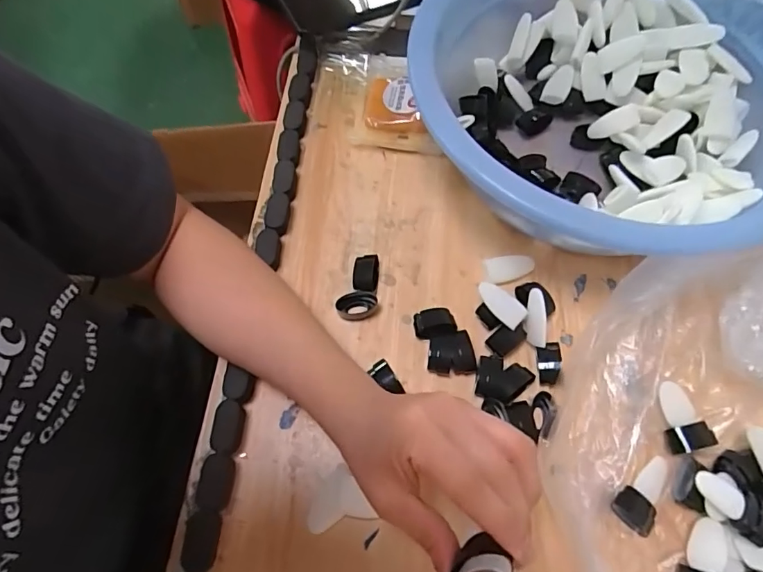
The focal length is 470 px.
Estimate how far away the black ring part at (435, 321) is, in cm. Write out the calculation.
Edges: (414, 328), (454, 317)
Actual size ≈ 3.4 cm
Apparent size = √((454 − 414)² + (328 − 317)²) = 41 px
Depth = focal length × actual size / apparent size = 470 × 3.4 / 41 = 39.0 cm
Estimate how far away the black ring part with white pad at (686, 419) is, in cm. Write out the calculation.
Edges: (668, 380), (693, 452)
Actual size ≈ 5.6 cm
Apparent size = √((693 − 668)² + (452 − 380)²) = 76 px
Depth = focal length × actual size / apparent size = 470 × 5.6 / 76 = 34.6 cm
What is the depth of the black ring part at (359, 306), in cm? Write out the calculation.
Edges: (335, 306), (378, 306)
Actual size ≈ 3.6 cm
Apparent size = 378 − 335 = 43 px
Depth = focal length × actual size / apparent size = 470 × 3.6 / 43 = 39.3 cm
